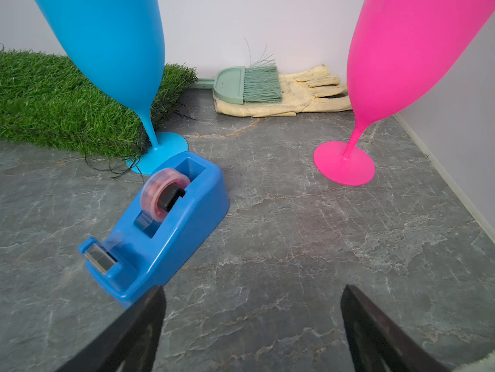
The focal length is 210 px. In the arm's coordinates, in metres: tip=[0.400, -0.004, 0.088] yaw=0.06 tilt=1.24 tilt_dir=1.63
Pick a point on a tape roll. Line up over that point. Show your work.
Tape roll: pixel (168, 176)
Where the gripper would land: (252, 334)
Error right in the image: about -0.067 m
Error up in the image: about 0.085 m
Image right, in the arm's axes = (cos(yaw), sin(yaw)) = (cos(0.06), sin(0.06)) = (0.998, 0.060)
Image up, in the arm's axes = (-sin(yaw), cos(yaw)) = (-0.060, 0.998)
Move = error right * image right + error up * image up = -0.067 * (0.998, 0.060) + 0.085 * (-0.060, 0.998) = (-0.072, 0.081) m
New position = tip + move = (0.400, -0.004) + (-0.072, 0.081) = (0.328, 0.077) m
Distance to move = sqrt((-0.072)^2 + 0.081^2) = 0.108 m
Lined up before the move (within 0.02 m)? 0.108 >= 0.02, so no
